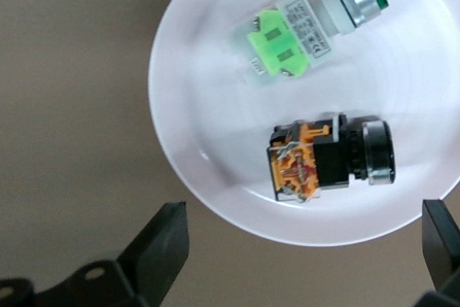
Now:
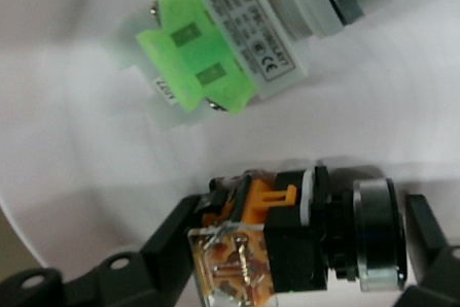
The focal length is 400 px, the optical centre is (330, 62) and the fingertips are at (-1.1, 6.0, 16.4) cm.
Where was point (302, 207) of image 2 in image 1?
[334, 133]
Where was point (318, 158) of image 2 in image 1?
[340, 111]
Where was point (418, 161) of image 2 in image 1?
[402, 111]
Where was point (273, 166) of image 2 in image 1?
[312, 117]
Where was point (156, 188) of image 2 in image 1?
[240, 132]
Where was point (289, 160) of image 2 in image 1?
[323, 113]
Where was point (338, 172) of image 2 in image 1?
[352, 120]
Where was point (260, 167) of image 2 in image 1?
[305, 117]
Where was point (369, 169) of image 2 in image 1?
[372, 117]
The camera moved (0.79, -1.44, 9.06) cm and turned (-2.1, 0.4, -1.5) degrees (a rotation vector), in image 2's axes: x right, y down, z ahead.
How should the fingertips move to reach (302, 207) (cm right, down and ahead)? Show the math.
In image 1: (334, 133)
Lens distortion: small
Without the rotation = (334, 133) rotated by (2.1, -0.4, 1.5) degrees = (330, 118)
Shift in y = 118 - 207 = -89 px
Pixels from centre = 118 - 62 = 56 px
Depth = (focal length * move down - pixels from centre * move ahead) / shift = (400 * (-1.44) - 56 * 9.06) / (-89) = (-576 - 507.36) / (-89) = -1083.36 / (-89) = 12.2 cm
Right of the camera = (x - centre x) * depth / focal length = (302 - 330) * 12.2 / 400 = -0.9 cm
Down from the camera = (y - centre y) * depth / focal length = (207 - 62) * 12.2 / 400 = 4.4 cm
Offset = (right, down, depth) - fingertips = (-0.9, 4.4, 12.2) - (-1.1, 6.0, 16.4) = (0.2, -1.6, -4.2) cm
Would the fingertips close on that exact spot? no
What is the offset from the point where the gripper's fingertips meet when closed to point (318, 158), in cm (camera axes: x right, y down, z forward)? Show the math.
In image 1: (340, 111)
Lens distortion: small
Without the rotation = (340, 111) rotated by (2.1, -0.4, 1.5) degrees = (336, 96)
Shift in y = 96 - 158 = -62 px
Pixels from centre = 96 - 62 = 34 px
Depth = (focal length * move down - pixels from centre * move ahead) / shift = (400 * (-1.44) - 34 * 9.06) / (-62) = (-576 - 308.04) / (-62) = -884.04 / (-62) = 14.3 cm
Right of the camera = (x - centre x) * depth / focal length = (318 - 330) * 14.3 / 400 = -0.4 cm
Down from the camera = (y - centre y) * depth / focal length = (158 - 62) * 14.3 / 400 = 3.4 cm
Offset = (right, down, depth) - fingertips = (-0.4, 3.4, 14.3) - (-1.1, 6.0, 16.4) = (0.7, -2.6, -2.1) cm
Would the fingertips close on that exact spot? no
